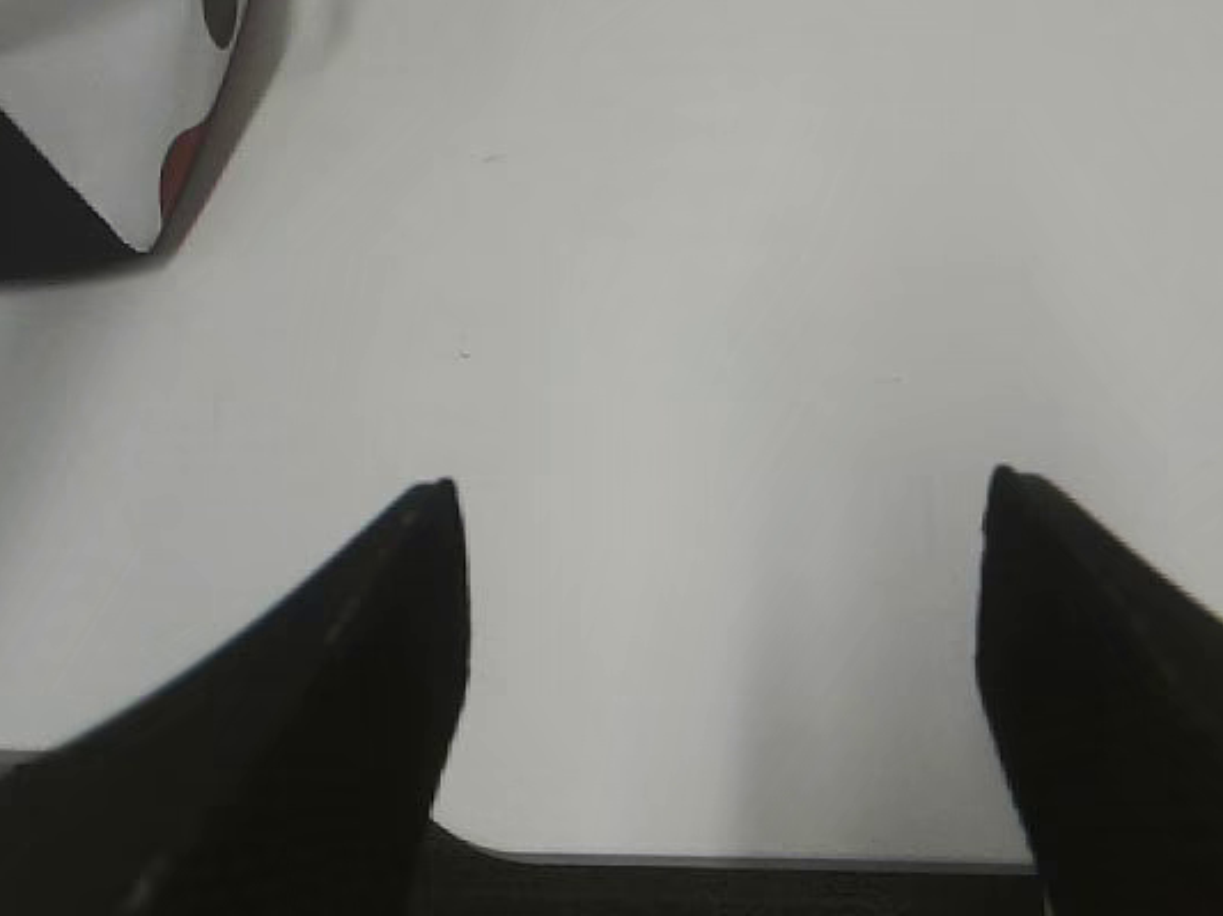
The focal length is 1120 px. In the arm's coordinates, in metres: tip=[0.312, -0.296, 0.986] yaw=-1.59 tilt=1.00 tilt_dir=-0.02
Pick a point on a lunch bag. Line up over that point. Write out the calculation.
Lunch bag: pixel (108, 44)
Going straight down, the gripper lands at: (717, 861)
Error right in the picture ≈ -0.225 m
Error up in the picture ≈ 0.281 m
Picture right, in the arm's axes = (cos(yaw), sin(yaw)) = (cos(-1.59), sin(-1.59)) = (-0.019, -1.000)
Picture up, in the arm's axes = (-sin(yaw), cos(yaw)) = (1.000, -0.019)
Move = error right * picture right + error up * picture up = -0.225 * (-0.019, -1.000) + 0.281 * (1.000, -0.019) = (0.285, 0.220) m
New position = tip + move = (0.312, -0.296) + (0.285, 0.220) = (0.597, -0.076) m
Length of the move = sqrt(0.285^2 + 0.220^2) = 0.360 m
Lined up before moving (within 0.02 m)? 0.360 >= 0.02, so no
